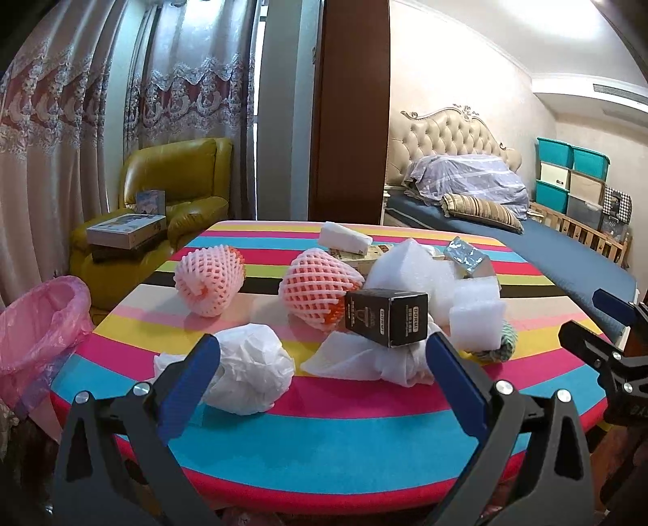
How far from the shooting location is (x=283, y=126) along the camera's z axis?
1.427m

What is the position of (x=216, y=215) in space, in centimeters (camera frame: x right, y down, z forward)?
(-51.0, -24.3, 109.9)

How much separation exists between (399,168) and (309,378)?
2.097 metres

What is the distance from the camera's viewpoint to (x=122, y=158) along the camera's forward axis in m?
1.296

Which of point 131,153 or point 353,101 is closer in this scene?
point 353,101

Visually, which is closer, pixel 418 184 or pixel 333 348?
pixel 333 348

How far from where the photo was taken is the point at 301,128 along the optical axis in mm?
1447

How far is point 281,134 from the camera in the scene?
1.448 m

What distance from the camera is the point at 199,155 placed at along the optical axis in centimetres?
133.3

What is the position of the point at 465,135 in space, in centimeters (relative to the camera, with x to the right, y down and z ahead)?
(140.7, -129.5, 193.1)

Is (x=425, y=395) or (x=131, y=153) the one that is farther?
(x=131, y=153)

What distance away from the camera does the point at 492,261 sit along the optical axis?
0.456 metres

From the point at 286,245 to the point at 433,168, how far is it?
5.252 ft

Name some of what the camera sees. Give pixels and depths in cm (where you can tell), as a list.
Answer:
- foam wedge (344,239): 32.3 cm
- pink-lined bin (37,324)
- crumpled white paper ball (251,368): 14.6 cm
- striped table (324,437): 15.3 cm

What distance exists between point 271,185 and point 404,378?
1604 mm

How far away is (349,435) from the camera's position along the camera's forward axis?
0.154 meters

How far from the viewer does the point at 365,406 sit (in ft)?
0.588
